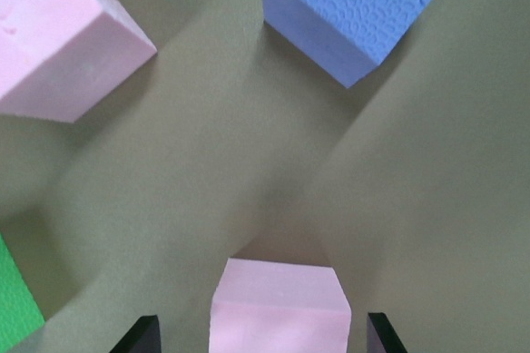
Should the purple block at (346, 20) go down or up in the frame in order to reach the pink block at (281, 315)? Down
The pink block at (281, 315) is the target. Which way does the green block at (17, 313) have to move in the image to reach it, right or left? Right
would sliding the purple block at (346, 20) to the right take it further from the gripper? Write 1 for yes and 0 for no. 1
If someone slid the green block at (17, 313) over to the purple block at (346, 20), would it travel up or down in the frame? Up
